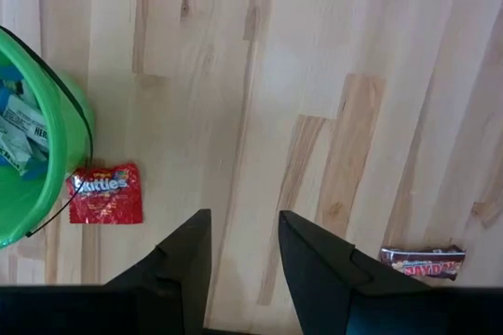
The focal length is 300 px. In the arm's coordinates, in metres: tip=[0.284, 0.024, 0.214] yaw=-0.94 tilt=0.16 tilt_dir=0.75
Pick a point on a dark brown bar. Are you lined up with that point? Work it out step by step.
Dark brown bar: pixel (421, 263)
Spot straight below the gripper: (233, 149)
Gap right in the picture ~ 0.213 m
Gap up in the picture ~ -0.127 m
Picture right, in the arm's axes = (cos(yaw), sin(yaw)) = (cos(-0.94), sin(-0.94)) = (0.590, -0.808)
Picture up, in the arm's axes = (-sin(yaw), cos(yaw)) = (0.808, 0.590)
Move = gap right * picture right + gap up * picture up = 0.213 * (0.590, -0.808) + (-0.127) * (0.808, 0.590) = (0.023, -0.247) m
New position = tip + move = (0.284, 0.024) + (0.023, -0.247) = (0.307, -0.223) m
Distance to move = sqrt(0.023**2 + (-0.247)**2) = 0.248 m
Lined up (within 0.02 m)? 0.248 >= 0.02, so no
